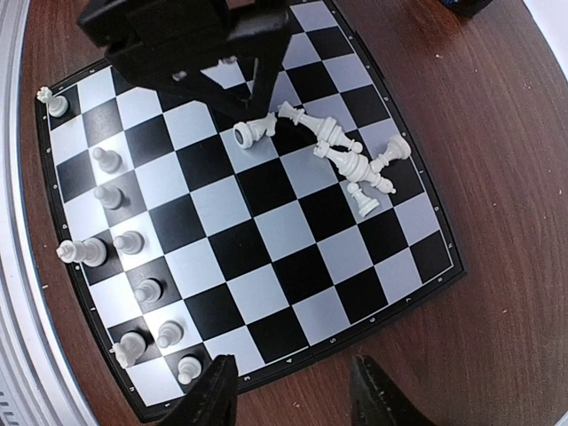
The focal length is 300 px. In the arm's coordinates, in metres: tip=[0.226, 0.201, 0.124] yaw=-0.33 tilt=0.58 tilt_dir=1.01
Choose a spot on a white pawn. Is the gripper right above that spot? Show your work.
White pawn: at (90, 252)
Going straight down, the gripper lands at: (271, 317)
Offset right in the picture ≈ -0.119 m
Offset up in the picture ≈ 0.042 m
Picture right, in the arm's axes = (cos(yaw), sin(yaw)) = (cos(-0.33), sin(-0.33)) = (0.946, -0.324)
Picture up, in the arm's axes = (-sin(yaw), cos(yaw)) = (0.324, 0.946)
Move = offset right · picture right + offset up · picture up = -0.119 · (0.946, -0.324) + 0.042 · (0.324, 0.946) = (-0.099, 0.078) m
Goal = tip + move = (0.226, 0.201) + (-0.099, 0.078) = (0.127, 0.279) m
Length of the move = √((-0.099)² + 0.078²) = 0.126 m
Lined up (within 0.02 m)? 0.126 ≥ 0.02, so no
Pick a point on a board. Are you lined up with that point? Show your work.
Board: at (272, 272)
Going straight down, the gripper lands at: (271, 317)
Offset right in the picture ≈ 0.001 m
Offset up in the picture ≈ 0.030 m
Picture right, in the arm's axes = (cos(yaw), sin(yaw)) = (cos(-0.33), sin(-0.33)) = (0.946, -0.324)
Picture up, in the arm's axes = (-sin(yaw), cos(yaw)) = (0.324, 0.946)
Move = offset right · picture right + offset up · picture up = 0.001 · (0.946, -0.324) + 0.030 · (0.324, 0.946) = (0.011, 0.028) m
Goal = tip + move = (0.226, 0.201) + (0.011, 0.028) = (0.237, 0.229) m
Length of the move = √(0.011² + 0.028²) = 0.030 m
Lined up (within 0.02 m)? 0.030 ≥ 0.02, so no
